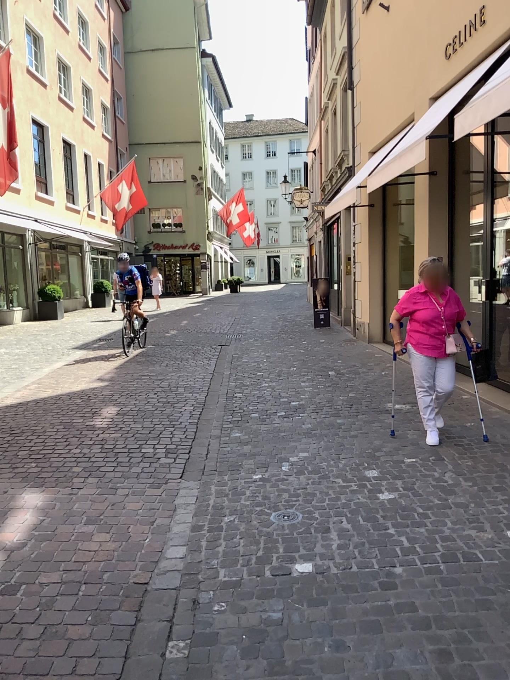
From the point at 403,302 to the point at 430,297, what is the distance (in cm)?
21

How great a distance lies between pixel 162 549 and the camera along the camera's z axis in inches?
122

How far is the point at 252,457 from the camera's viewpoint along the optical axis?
4.52 m

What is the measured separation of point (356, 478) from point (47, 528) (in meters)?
2.03

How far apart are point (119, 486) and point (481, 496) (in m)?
2.39

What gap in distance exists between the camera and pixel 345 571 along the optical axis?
9.18 feet

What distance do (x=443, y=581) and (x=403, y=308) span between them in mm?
2454

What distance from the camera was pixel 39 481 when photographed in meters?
4.02

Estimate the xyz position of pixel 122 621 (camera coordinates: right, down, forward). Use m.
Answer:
(-0.59, 1.24, 2.47)

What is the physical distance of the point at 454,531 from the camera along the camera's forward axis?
311 cm

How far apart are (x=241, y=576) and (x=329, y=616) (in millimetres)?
523

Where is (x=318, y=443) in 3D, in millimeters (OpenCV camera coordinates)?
(526, 885, 4746)

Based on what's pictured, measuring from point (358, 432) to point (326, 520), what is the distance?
170 cm

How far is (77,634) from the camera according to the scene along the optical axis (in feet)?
7.81

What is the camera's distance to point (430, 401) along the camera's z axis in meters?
4.66

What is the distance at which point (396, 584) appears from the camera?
2.66 meters

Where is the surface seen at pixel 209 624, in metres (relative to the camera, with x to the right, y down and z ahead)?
(-0.20, 1.24, 2.45)

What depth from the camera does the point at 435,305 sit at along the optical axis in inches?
181
